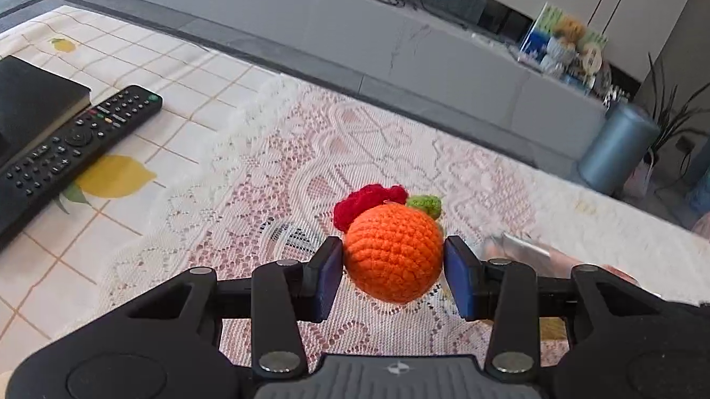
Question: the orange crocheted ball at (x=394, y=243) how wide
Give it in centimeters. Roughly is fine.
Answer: 4 centimeters

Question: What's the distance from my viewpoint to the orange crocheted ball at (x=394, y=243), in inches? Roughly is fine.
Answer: 5 inches

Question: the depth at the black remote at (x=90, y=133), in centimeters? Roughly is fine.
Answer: 24 centimeters

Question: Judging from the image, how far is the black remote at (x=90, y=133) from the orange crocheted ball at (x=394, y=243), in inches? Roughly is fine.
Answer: 10 inches

